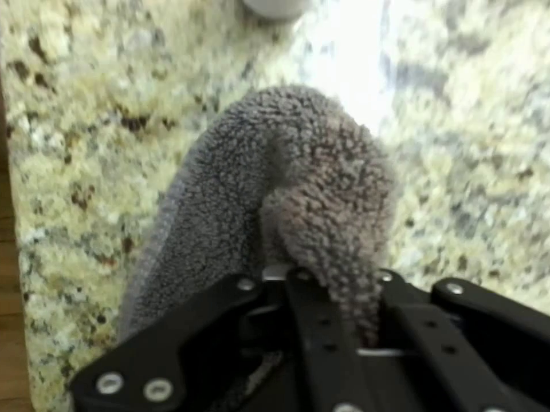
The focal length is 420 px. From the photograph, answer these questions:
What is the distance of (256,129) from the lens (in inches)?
5.60

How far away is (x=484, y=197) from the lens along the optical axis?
0.654ft

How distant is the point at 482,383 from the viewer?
79 millimetres

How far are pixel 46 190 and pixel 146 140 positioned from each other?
5.1 cm

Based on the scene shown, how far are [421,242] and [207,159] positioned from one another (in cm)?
11.1

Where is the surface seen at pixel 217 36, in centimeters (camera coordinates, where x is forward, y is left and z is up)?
(18.0, 2.5, 7.3)

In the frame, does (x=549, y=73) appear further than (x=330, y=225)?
Yes

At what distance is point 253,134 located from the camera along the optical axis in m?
0.14

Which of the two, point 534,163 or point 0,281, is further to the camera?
point 0,281

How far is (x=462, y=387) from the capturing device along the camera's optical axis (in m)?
0.08

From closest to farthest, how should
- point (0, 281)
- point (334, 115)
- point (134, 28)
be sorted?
point (334, 115), point (134, 28), point (0, 281)

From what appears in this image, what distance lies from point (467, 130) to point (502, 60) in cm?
3.3

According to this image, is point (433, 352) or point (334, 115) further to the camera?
point (334, 115)

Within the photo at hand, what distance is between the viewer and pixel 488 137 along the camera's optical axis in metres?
0.20

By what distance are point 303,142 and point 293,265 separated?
3.9 cm

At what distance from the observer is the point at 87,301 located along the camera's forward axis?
19.2 cm

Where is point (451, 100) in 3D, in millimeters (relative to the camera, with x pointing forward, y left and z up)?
(192, -78, 47)

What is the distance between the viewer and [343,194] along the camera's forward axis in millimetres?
131

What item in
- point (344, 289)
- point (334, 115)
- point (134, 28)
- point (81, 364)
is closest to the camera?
point (344, 289)

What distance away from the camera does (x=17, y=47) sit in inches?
6.84

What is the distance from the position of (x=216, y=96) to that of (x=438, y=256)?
0.13 meters

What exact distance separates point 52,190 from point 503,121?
0.20 meters

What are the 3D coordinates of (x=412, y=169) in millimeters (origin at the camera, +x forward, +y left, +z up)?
(195, -62, 17)
